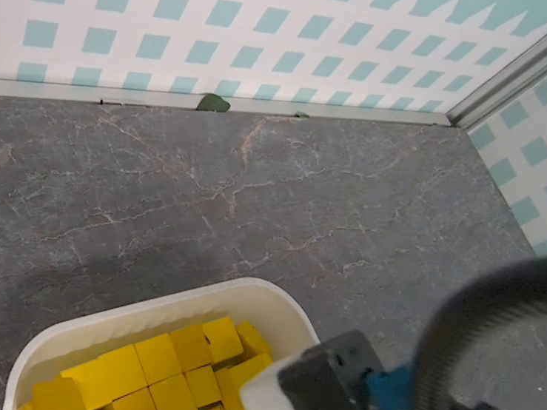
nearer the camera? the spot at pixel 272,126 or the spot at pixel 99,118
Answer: the spot at pixel 99,118
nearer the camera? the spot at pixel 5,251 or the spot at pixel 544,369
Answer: the spot at pixel 5,251
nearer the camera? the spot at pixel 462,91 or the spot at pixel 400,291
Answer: the spot at pixel 400,291
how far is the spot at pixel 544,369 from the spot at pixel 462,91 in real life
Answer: 0.369 meters
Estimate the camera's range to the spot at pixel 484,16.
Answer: 0.701 meters
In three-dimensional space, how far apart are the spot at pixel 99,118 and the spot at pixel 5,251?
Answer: 0.170 meters
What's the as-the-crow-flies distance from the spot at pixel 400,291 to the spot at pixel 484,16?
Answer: 0.331 meters
